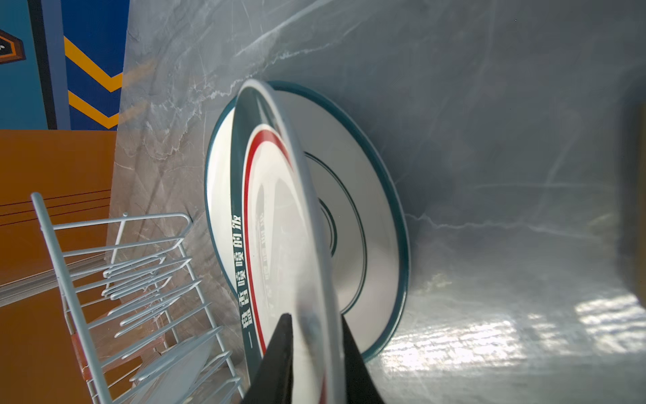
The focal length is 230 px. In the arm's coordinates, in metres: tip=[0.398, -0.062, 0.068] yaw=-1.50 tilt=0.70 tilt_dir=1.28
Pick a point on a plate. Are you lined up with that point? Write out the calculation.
Plate: pixel (360, 208)
Spot straight below the gripper: (362, 273)
Error right in the image ≈ -0.005 m
Error up in the image ≈ 0.035 m
Image right, in the arm's axes = (cos(yaw), sin(yaw)) = (cos(-1.50), sin(-1.50)) = (0.071, -0.997)
Image up, in the arm's axes = (-sin(yaw), cos(yaw)) = (0.997, 0.071)
Move = error right · image right + error up · image up = -0.005 · (0.071, -0.997) + 0.035 · (0.997, 0.071) = (0.035, 0.007) m
Target = tip + move = (0.398, -0.062) + (0.035, 0.007) = (0.433, -0.055) m
Length of the move = √(0.035² + 0.007²) = 0.036 m
Lined up (within 0.02 m)? 0.036 ≥ 0.02, so no
